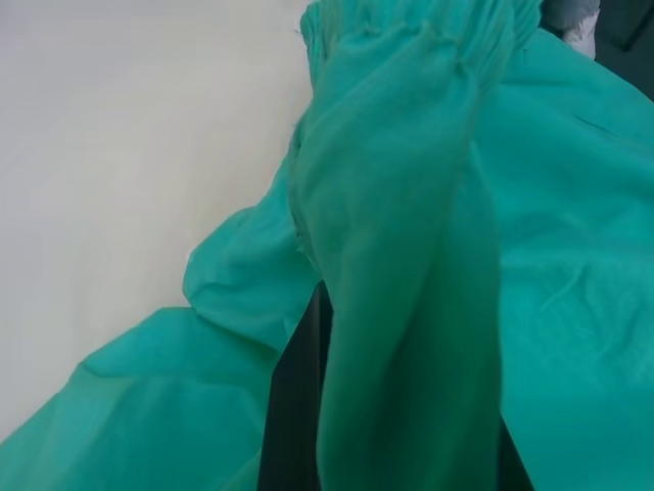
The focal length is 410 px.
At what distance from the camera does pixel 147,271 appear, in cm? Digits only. 20.2
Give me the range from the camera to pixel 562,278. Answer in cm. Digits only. 13.1
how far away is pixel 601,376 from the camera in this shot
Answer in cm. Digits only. 12.3
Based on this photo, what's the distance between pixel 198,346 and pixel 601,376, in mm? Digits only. 135
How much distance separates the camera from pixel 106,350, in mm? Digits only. 159
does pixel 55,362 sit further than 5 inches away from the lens yes
